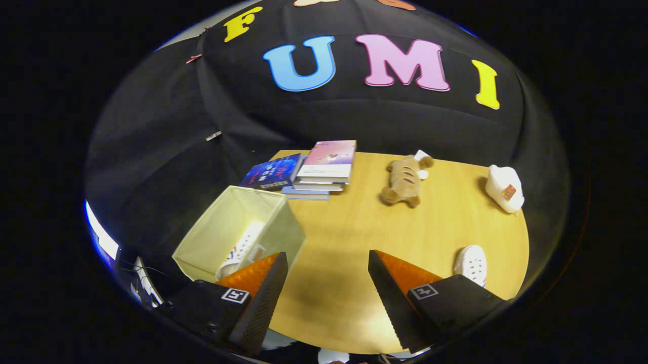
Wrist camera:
Find the distance between pixel (369, 85) and the camera. Give it in mm. Approximately 511 mm.
What is the depth value of pixel (209, 220), in mm? Approximately 340 mm.
Less than 1000 mm between the lens and pixel (275, 133)? Reply YES or NO. YES.
Pixel (366, 76) and pixel (410, 128): which of them is farther from the lens? Pixel (410, 128).
Estimate the distance between the camera and pixel (337, 300). Give it in mm. Approximately 281 mm.
What's the distance to pixel (293, 264) from the camera position, in mm? Approximately 372 mm.
